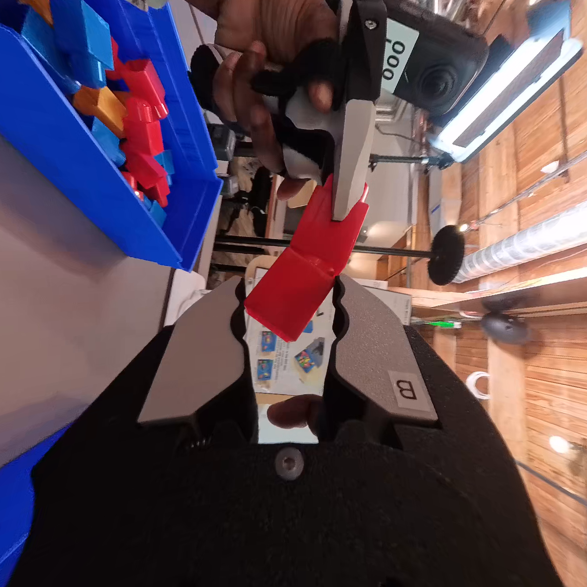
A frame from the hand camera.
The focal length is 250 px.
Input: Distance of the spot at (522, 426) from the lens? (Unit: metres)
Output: 2.598 metres
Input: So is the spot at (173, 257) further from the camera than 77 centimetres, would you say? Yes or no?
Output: no
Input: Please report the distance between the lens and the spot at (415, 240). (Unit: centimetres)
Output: 490.8 centimetres
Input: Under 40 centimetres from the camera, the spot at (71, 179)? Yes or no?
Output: yes
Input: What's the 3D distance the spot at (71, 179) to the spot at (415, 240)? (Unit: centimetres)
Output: 544.3 centimetres
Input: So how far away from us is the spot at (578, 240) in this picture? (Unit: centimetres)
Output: 162.5 centimetres
